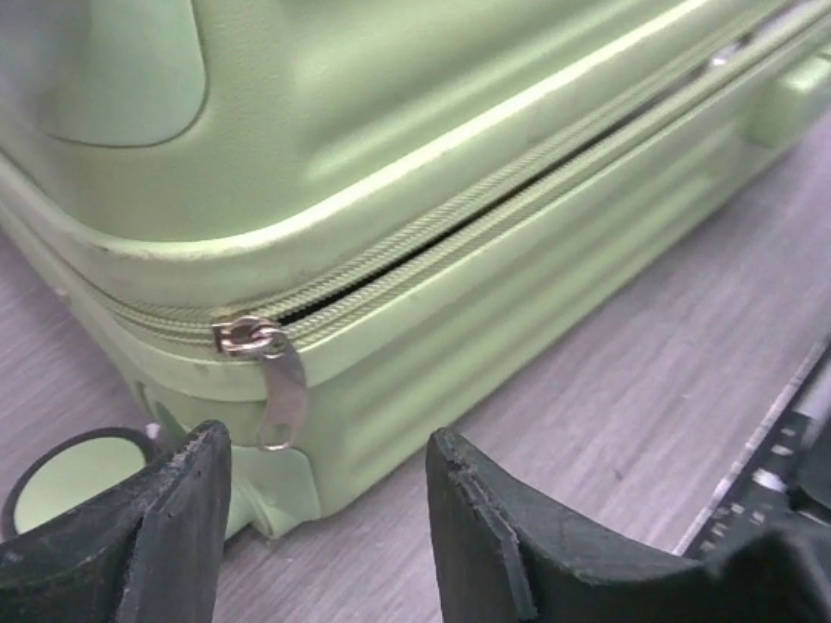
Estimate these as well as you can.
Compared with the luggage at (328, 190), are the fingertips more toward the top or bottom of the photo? bottom
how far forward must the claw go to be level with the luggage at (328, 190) 40 millimetres
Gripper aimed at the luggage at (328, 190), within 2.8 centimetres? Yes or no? no
